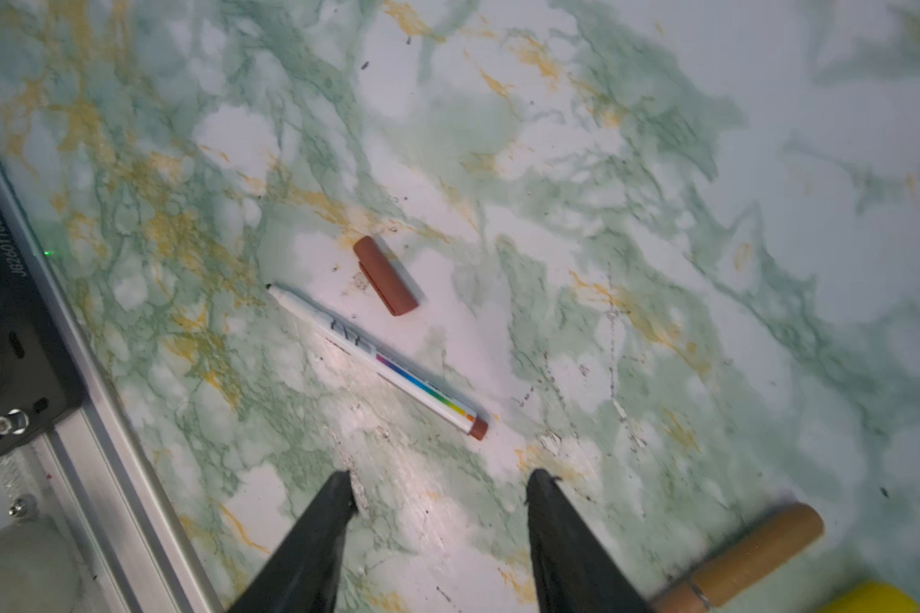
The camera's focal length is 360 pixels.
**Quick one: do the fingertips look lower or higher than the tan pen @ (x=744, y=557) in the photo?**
higher

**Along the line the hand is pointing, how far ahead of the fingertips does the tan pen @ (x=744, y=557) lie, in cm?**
2.6 cm

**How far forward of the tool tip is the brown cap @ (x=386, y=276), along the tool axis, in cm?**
9.8 cm

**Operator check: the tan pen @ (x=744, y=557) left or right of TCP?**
right

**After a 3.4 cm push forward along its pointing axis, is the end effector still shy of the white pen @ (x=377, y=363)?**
yep

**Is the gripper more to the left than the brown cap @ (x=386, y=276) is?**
nope

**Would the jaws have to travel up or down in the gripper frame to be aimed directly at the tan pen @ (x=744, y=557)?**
down

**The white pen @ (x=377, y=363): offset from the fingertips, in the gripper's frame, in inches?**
1.0 in left / 0.9 in down / 3.1 in forward

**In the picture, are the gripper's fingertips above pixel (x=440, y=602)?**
yep

